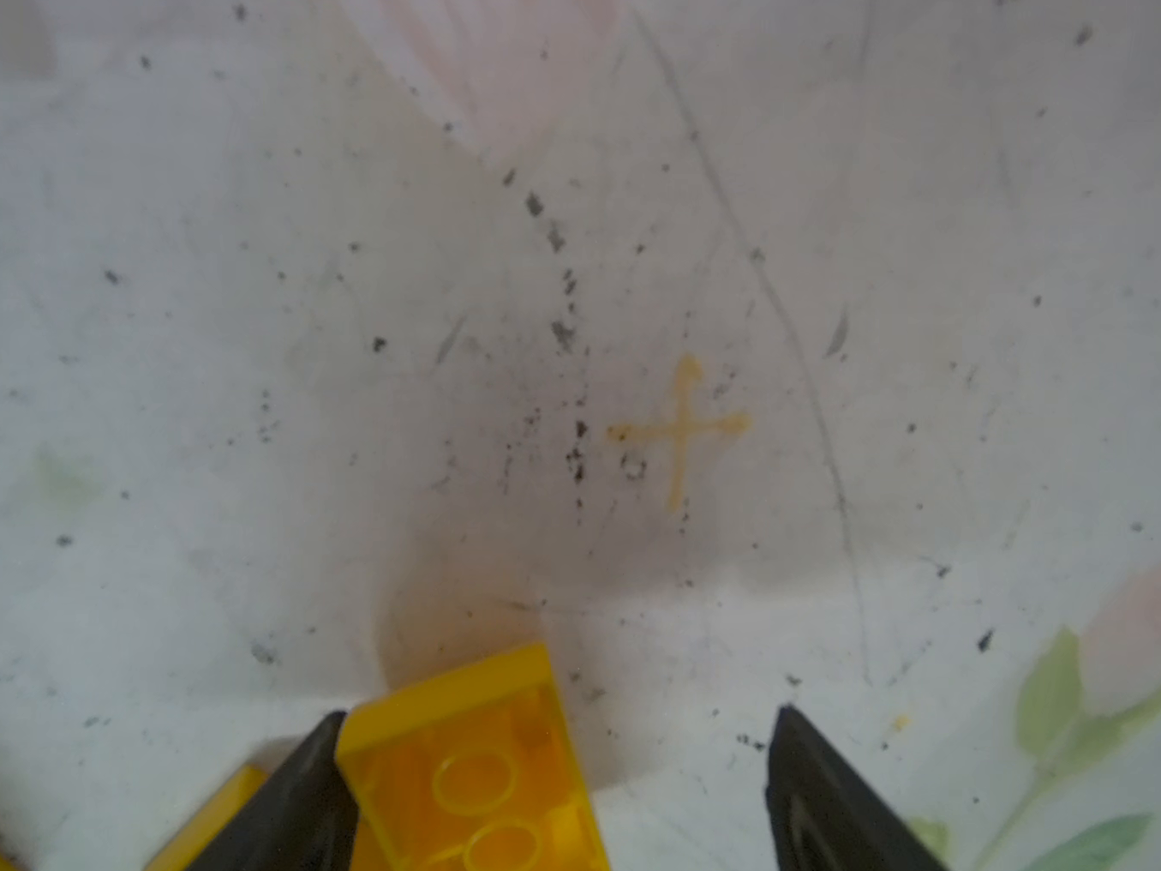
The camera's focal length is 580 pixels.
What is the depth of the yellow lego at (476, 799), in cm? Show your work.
Physical size ≈ 3.1 cm
Edge pixels: (371, 830), (580, 769)
Apparent size = √((580 - 371)² + (830 - 769)²) = 218 px
Distance from the camera = focal length × physical size / apparent size = 580 × 3.1 / 218 = 8.2 cm
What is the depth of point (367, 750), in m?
0.08
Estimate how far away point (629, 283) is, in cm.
9.6
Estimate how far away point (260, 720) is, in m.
0.11
